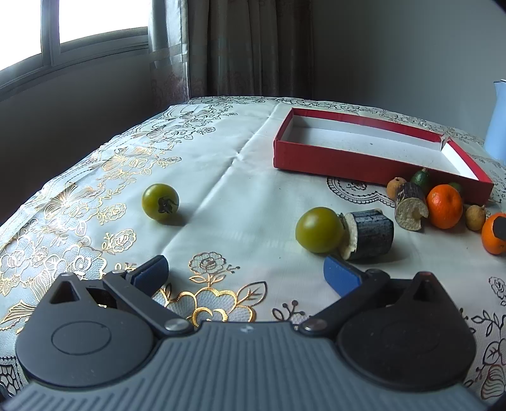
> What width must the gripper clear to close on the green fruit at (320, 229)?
3.3cm or so.
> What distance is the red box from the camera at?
Somewhere near 21.8cm.
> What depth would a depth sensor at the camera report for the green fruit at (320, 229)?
Depth: 15.3cm.
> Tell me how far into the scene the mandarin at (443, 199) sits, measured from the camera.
That's 16.4cm.
